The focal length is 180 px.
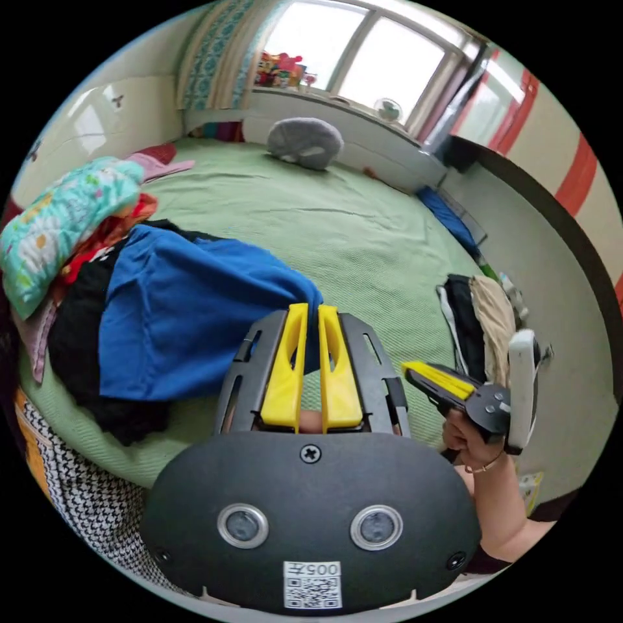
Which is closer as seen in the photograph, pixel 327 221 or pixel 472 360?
pixel 472 360

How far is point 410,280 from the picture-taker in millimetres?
544

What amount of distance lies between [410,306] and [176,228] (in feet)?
2.145

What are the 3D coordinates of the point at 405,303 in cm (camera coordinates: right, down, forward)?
(25.8, -3.1, 48.0)

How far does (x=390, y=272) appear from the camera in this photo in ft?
1.750

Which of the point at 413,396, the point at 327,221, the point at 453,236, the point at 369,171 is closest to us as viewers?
the point at 413,396

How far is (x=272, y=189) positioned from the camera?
0.616m

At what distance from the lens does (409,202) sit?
1.172 m

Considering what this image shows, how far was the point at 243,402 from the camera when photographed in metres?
0.065

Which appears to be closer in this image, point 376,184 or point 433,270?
point 433,270

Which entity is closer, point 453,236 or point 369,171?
point 453,236

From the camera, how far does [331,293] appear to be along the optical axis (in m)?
0.412

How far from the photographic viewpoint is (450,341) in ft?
1.495

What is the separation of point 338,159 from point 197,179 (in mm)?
1187

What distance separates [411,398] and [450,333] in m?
0.277

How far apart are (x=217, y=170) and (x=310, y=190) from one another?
471 millimetres

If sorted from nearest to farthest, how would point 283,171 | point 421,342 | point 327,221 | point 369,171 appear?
point 421,342 < point 327,221 < point 283,171 < point 369,171

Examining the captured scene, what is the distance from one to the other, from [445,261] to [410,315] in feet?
1.785

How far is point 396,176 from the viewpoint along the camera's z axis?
51.72 inches

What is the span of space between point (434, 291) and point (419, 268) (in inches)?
4.26

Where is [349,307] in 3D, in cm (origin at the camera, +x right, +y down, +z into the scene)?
(7.9, -1.5, 41.1)

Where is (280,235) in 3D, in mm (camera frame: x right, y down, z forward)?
(-94, -216, 465)

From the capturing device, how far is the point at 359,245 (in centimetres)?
54.9
